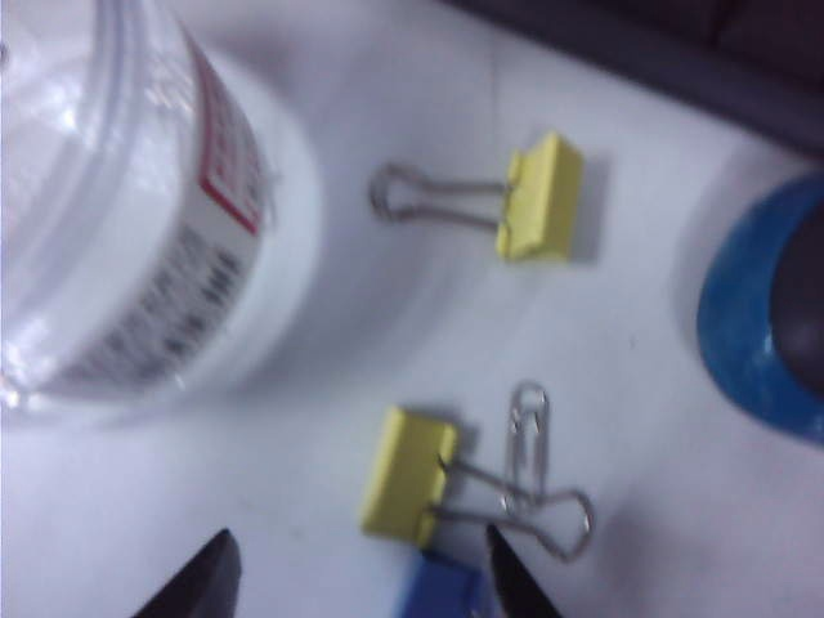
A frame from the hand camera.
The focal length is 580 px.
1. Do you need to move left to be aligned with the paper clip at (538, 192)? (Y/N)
N
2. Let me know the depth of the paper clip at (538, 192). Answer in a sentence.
The camera is 128 mm from the paper clip at (538, 192).
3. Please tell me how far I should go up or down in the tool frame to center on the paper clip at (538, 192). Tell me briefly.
36 mm up in the tool frame.
